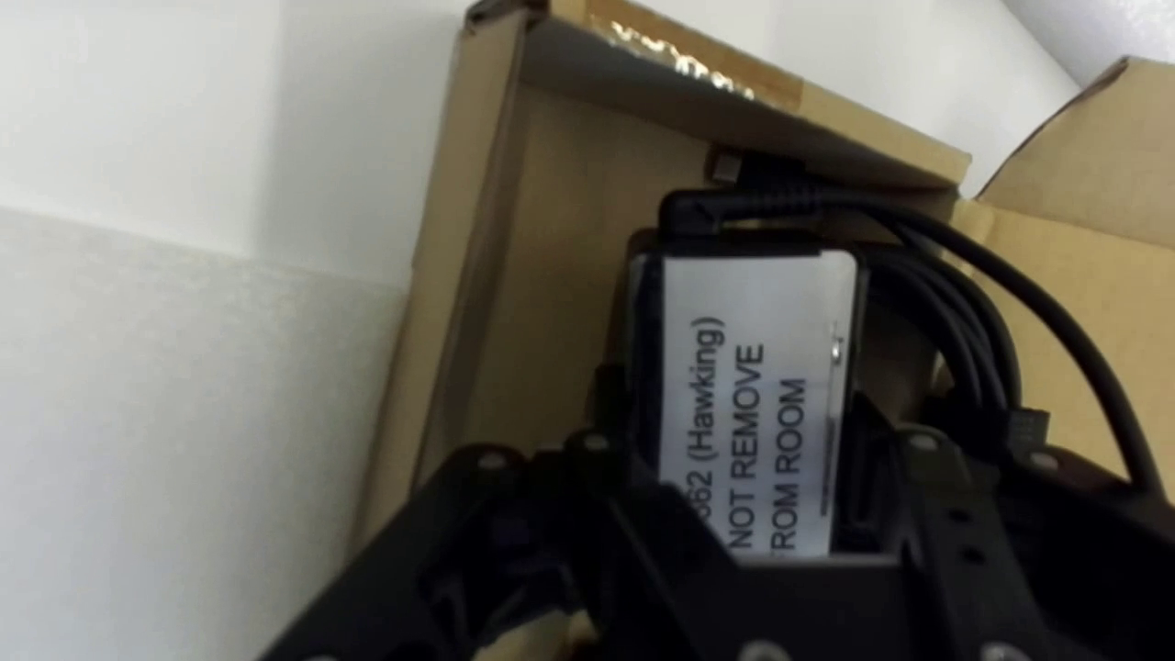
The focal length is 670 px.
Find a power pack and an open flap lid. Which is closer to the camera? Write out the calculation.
Power pack: pixel (749, 386), depth ≈ 14.5 cm
Open flap lid: pixel (1092, 258), depth ≈ 16.9 cm
Compare the depths: 14.5 < 16.9
Closer to the camera: power pack
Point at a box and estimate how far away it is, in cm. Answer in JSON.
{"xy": [446, 247], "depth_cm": 13.9}
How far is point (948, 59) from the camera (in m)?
0.228
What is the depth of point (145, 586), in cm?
14.6
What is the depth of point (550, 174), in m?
0.169
